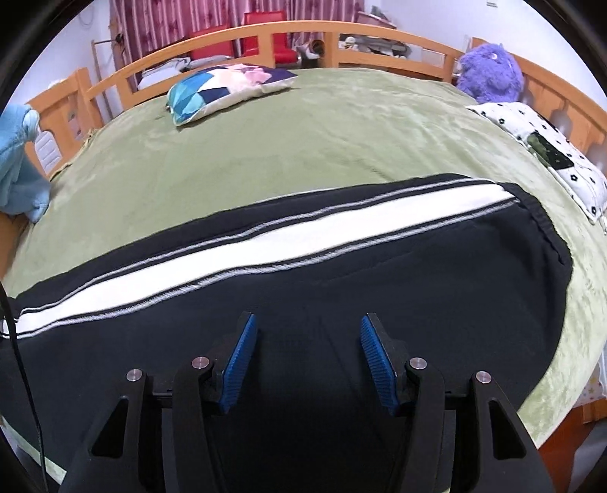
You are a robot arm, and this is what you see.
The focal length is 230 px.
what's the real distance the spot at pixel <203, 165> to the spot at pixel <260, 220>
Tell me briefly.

Around 0.190 metres.

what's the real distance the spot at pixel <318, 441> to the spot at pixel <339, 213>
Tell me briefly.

Around 0.176 metres.

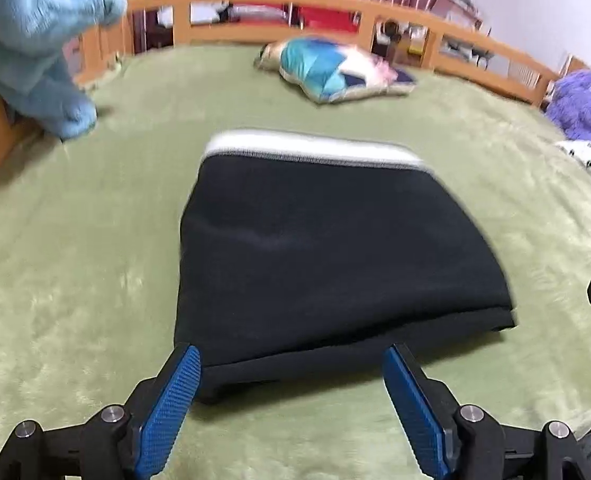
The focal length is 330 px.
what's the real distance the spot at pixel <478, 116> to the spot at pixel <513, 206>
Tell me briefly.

Around 0.519 metres.

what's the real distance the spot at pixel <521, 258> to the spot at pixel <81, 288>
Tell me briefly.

Around 0.561 metres.

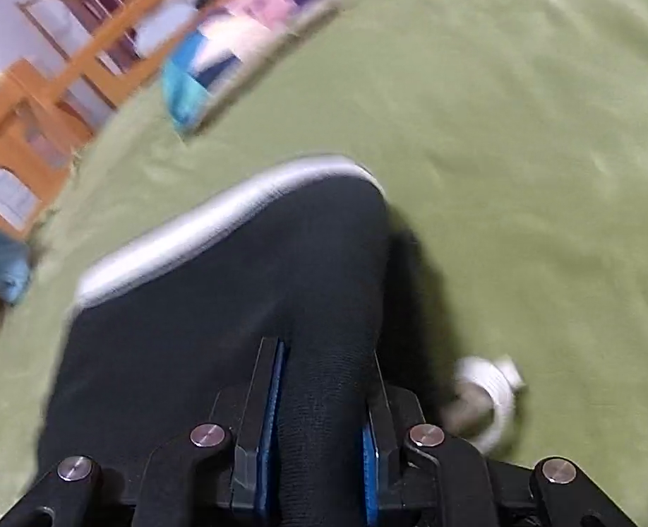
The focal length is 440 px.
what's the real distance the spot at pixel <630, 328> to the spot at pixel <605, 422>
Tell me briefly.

Around 0.043 metres.

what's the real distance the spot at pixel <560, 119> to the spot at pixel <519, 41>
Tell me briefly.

Around 0.128 metres.

